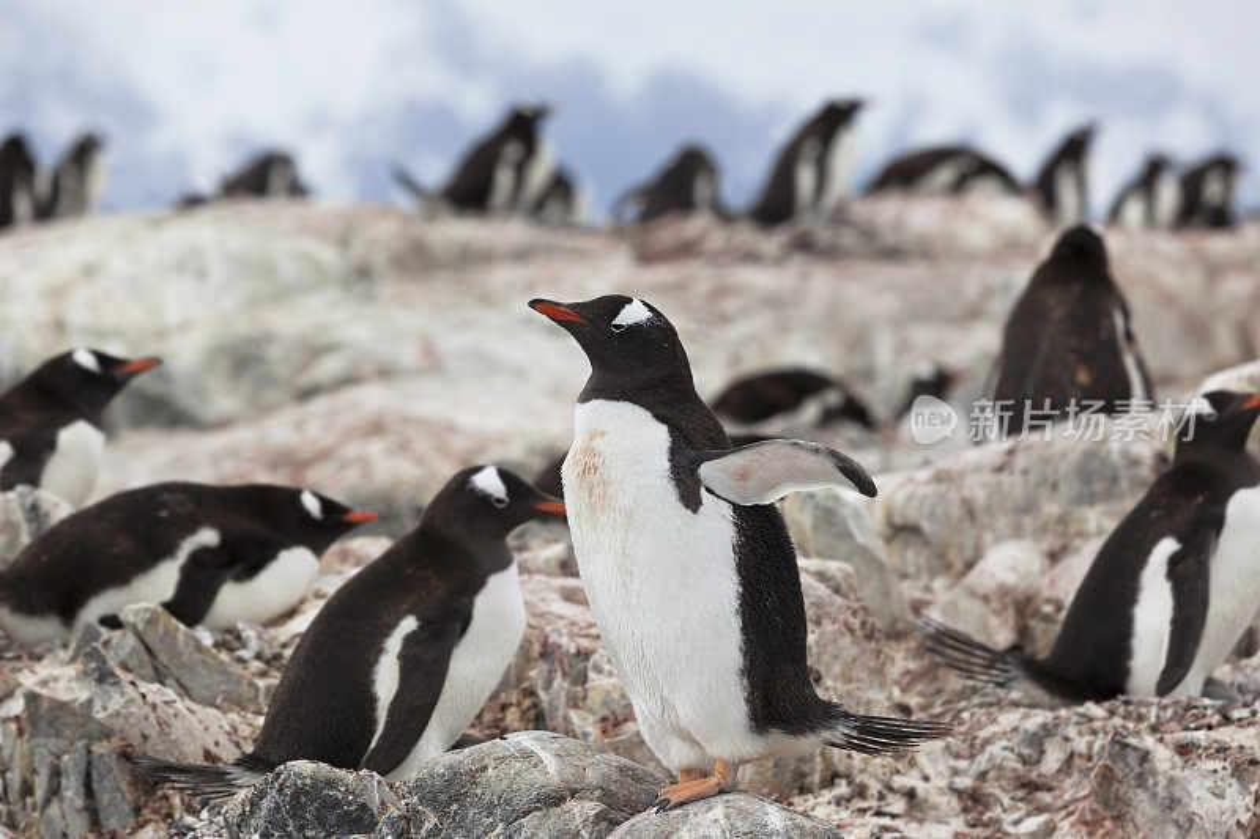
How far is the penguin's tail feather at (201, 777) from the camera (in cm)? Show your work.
Endpoints: (134, 770), (270, 771)
True span ~ 34.7 cm
Apparent span = sqrt((270 - 134)**2 + (771 - 770)**2) = 136 px
Focal length ~ 2880 px
Distance = focal length * true span / apparent span = 2880 * 34.7 / 136 = 734.8 cm
